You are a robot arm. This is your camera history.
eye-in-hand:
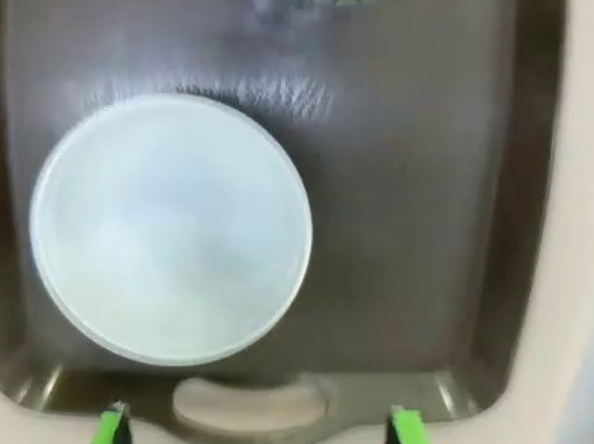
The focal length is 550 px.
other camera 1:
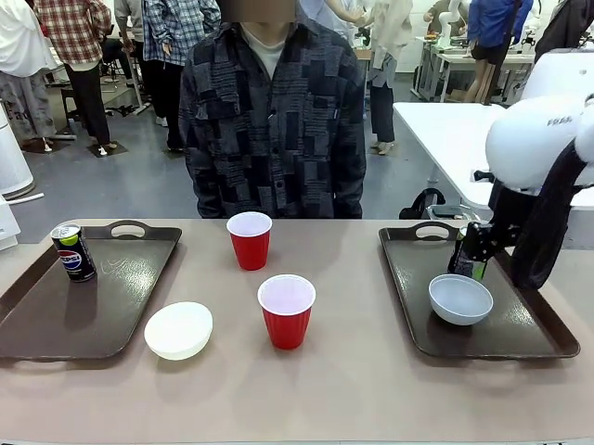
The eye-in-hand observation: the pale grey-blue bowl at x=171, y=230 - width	115mm
